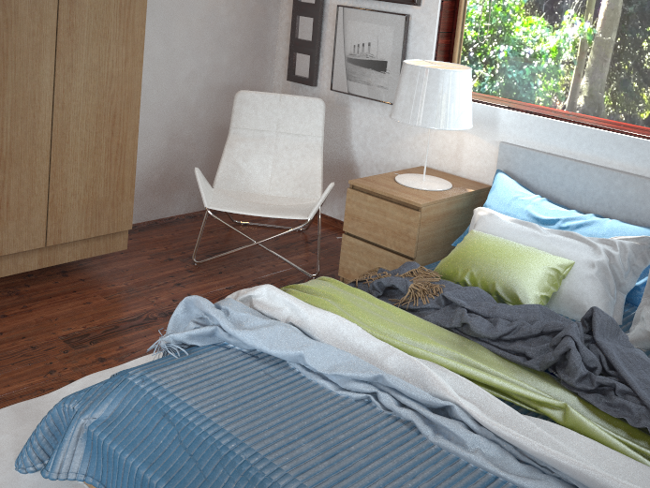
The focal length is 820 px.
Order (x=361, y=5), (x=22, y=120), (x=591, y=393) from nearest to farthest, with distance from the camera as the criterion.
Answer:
(x=591, y=393) < (x=22, y=120) < (x=361, y=5)

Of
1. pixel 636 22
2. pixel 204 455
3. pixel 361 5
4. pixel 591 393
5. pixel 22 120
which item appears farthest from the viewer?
pixel 361 5

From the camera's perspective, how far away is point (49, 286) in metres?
3.72

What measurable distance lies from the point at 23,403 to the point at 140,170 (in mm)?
1917

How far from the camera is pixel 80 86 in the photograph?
3.39 m

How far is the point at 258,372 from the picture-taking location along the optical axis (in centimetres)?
259

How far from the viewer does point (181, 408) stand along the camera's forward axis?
236 centimetres

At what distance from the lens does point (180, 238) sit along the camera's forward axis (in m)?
4.46

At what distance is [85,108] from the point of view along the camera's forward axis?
345 centimetres

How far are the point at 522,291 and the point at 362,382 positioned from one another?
3.09 feet

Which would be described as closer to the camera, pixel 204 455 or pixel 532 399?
pixel 204 455

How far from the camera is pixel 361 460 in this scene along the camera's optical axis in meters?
2.22

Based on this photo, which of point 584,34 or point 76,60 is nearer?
point 76,60

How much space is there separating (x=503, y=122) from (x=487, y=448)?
2.13 m

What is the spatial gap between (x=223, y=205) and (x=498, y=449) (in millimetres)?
2100

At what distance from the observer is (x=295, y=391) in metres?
2.50

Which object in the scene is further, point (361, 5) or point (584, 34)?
point (361, 5)

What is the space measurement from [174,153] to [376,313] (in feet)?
7.16

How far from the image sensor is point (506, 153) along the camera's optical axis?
4.02 metres

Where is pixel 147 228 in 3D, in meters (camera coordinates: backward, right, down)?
(-4.56, -0.98, -0.09)

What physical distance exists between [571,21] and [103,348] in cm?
257

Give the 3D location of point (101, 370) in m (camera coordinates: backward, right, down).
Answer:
(-3.10, -0.81, 0.45)

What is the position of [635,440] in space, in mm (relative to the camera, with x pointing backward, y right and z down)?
(-2339, 822, 507)
